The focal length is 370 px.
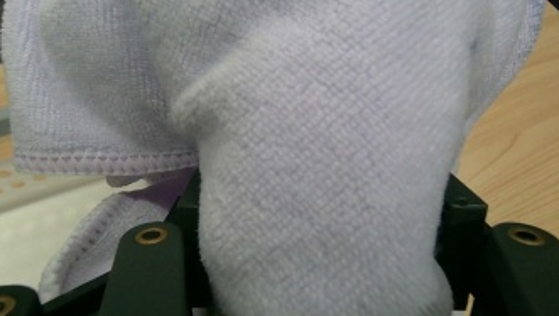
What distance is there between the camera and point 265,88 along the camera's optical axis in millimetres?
65

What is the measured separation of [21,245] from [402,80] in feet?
0.956

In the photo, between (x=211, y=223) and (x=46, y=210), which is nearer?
(x=211, y=223)

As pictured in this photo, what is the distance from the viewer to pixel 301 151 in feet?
0.207

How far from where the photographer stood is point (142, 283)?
6.0 centimetres

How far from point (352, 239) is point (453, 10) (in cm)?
4.4

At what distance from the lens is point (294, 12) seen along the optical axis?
6.5cm

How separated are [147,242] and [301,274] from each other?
0.031 m

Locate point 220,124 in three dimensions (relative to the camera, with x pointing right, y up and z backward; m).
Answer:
(-0.011, 0.006, -0.069)

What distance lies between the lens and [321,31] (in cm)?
6.4

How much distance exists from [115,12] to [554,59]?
16.95 inches

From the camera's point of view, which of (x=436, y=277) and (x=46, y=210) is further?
(x=46, y=210)

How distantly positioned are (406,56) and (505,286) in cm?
4.3

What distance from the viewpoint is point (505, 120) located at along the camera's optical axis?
0.331 metres

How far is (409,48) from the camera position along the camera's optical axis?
0.209 feet

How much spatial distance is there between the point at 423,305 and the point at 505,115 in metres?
0.332

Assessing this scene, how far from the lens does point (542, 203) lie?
0.965 ft

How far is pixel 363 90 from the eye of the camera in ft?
0.205

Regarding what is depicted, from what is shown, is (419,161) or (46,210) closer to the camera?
(419,161)

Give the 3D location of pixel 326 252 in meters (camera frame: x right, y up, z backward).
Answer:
(0.008, -0.016, -0.063)

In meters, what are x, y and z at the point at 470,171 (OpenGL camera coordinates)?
(0.159, -0.011, -0.305)
